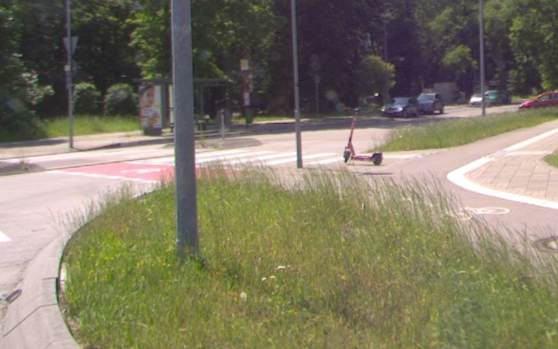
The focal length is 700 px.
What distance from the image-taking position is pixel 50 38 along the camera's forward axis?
49.5 m

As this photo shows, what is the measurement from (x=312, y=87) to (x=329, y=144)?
33404 millimetres

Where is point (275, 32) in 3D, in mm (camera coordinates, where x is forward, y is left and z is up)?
(48592, 178, 9304)

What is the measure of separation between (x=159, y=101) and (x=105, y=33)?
22.2 m

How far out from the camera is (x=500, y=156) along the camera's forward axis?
1495cm

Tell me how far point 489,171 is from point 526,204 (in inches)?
151

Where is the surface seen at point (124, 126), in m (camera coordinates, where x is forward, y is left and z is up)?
(35.98, 7.08, 2.26)

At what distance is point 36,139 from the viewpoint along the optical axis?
101ft

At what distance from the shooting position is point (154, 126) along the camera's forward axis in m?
31.8

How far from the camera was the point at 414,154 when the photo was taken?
17.2m

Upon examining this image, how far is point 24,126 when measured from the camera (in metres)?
31.1

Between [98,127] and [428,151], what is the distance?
67.3ft

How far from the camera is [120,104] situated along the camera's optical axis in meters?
42.5

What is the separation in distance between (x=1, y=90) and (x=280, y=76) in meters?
20.2

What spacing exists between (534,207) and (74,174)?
10408 mm

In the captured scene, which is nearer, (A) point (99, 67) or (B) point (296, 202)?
(B) point (296, 202)

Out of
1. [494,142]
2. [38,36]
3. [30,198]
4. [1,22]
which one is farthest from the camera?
[38,36]

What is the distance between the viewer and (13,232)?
923 cm

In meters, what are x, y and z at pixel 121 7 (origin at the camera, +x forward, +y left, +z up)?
(56.58, 11.64, 12.37)

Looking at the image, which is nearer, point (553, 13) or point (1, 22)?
point (1, 22)

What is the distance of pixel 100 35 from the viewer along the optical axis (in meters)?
51.4

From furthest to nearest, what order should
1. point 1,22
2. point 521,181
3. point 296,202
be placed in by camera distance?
point 1,22
point 521,181
point 296,202

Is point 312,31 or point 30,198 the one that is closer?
point 30,198
